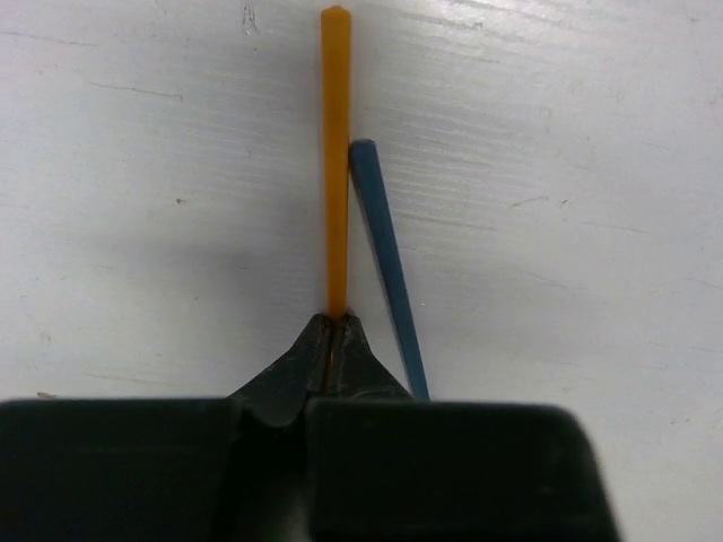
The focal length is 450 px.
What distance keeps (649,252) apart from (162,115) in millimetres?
148

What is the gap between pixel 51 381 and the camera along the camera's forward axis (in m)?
0.16

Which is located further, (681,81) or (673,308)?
(673,308)

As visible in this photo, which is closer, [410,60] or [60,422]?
[60,422]

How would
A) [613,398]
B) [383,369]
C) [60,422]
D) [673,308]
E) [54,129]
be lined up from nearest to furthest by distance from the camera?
[60,422], [383,369], [54,129], [673,308], [613,398]

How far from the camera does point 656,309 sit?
14.9cm

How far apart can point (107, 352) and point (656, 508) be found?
25.0 cm

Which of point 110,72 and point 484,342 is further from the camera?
point 484,342

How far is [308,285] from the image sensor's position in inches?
5.60

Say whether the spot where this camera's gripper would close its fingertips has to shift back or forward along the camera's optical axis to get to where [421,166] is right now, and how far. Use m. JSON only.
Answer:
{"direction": "back", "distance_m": 0.026}

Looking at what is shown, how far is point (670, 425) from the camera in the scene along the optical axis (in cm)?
17.8

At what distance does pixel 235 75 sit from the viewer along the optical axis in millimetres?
111

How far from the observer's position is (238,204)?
128mm

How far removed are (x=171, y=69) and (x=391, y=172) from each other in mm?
62

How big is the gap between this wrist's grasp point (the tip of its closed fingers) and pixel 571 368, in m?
0.09

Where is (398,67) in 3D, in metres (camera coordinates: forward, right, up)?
(0.110, 0.011, 0.052)

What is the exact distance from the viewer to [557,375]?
163mm

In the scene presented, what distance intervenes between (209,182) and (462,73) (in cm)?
7.4

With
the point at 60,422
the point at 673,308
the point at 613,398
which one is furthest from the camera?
the point at 613,398

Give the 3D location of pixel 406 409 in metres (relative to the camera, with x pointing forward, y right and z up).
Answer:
(0.034, 0.004, -0.010)

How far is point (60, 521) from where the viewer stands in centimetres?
2.9

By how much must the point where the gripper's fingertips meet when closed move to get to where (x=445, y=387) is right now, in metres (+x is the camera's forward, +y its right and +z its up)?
(0.017, 0.040, -0.025)

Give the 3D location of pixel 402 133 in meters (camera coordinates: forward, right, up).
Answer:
(0.118, 0.013, 0.038)

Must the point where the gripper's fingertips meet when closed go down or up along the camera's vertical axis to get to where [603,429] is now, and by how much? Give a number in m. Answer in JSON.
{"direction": "down", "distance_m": 0.046}

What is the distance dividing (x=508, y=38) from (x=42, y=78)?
0.382 ft

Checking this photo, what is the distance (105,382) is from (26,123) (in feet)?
0.30

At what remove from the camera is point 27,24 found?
10.4 centimetres
